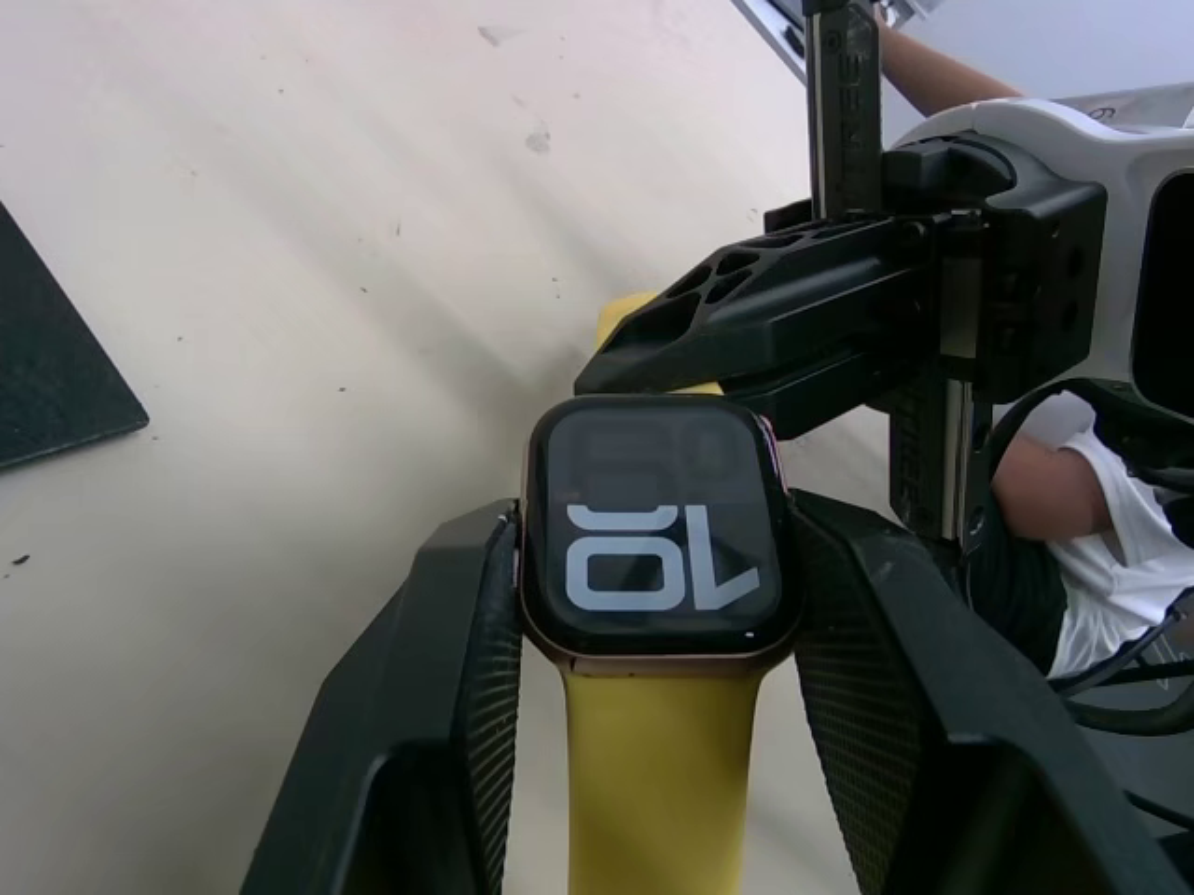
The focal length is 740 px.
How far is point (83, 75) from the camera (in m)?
0.161
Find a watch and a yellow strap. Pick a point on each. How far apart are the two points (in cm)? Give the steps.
Watch: at (657, 577), depth ≈ 8.6 cm
Yellow strap: at (657, 744), depth ≈ 8.6 cm
Gap in the image plane ≈ 2.0 cm
Depth gap = 8.6 - 8.6 = 0.0 cm
Total distance = sqrt(gap in the image plane^2 + depth gap^2) = sqrt(2.0^2 + 0.0^2) = 2.0 cm
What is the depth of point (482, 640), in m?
0.071
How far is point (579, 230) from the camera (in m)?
0.262
